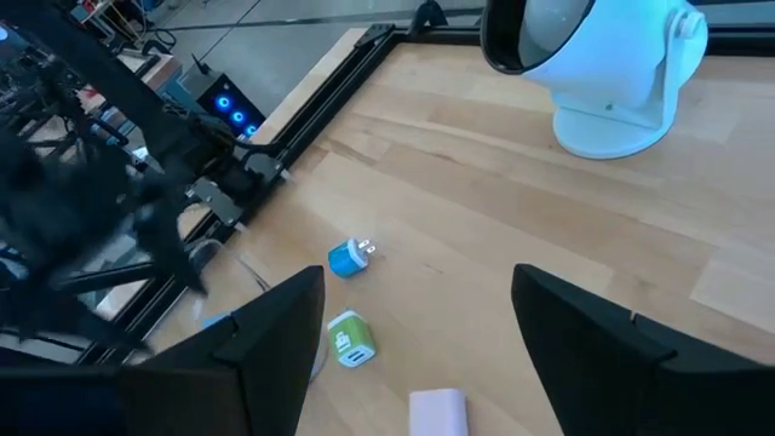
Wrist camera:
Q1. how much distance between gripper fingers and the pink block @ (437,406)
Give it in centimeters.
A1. From the end effector fingertips to the pink block @ (437,406) it is 22.6 centimeters.

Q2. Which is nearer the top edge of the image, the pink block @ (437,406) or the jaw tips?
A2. The jaw tips are closer to the top edge than the pink block @ (437,406).

